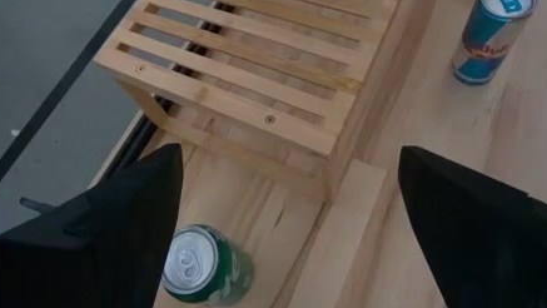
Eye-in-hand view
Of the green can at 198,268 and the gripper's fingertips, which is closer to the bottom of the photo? The green can at 198,268 is nearer the bottom of the photo than the gripper's fingertips.
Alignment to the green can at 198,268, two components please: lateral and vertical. For the TCP to aim directly at the green can at 198,268, the required in-plane correction is 0.065 m left and 0.191 m down.
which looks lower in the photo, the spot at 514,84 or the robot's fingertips The robot's fingertips are lower in the photo.
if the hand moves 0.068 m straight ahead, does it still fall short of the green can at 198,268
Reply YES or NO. YES.
